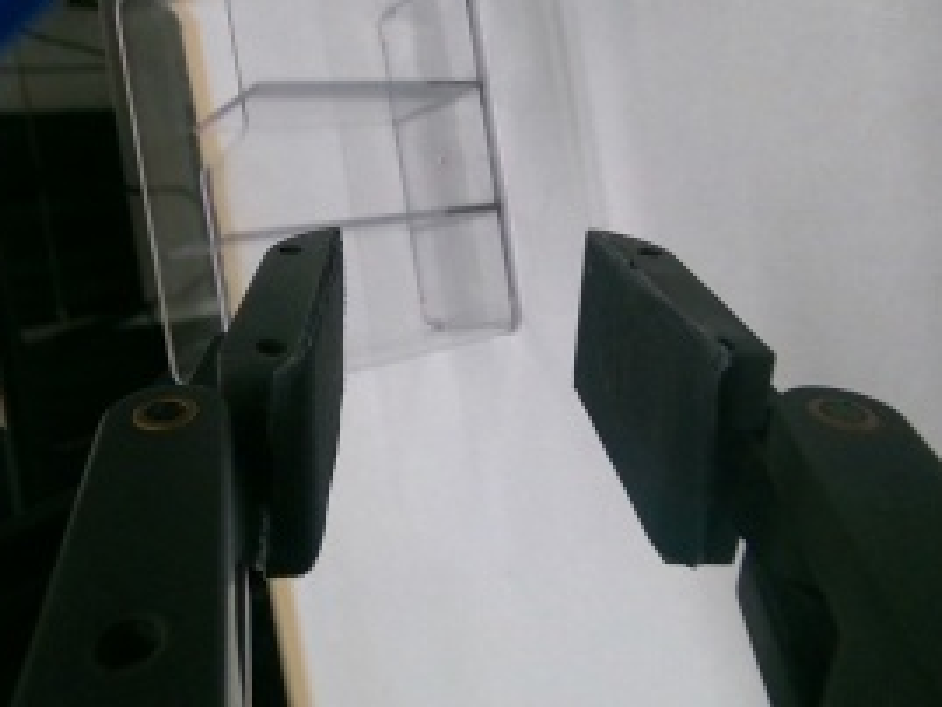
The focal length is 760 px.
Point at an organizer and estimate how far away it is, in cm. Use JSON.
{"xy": [302, 75], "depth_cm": 21.7}
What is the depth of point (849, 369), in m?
0.17
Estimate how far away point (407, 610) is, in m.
0.35
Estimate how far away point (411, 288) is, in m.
0.30
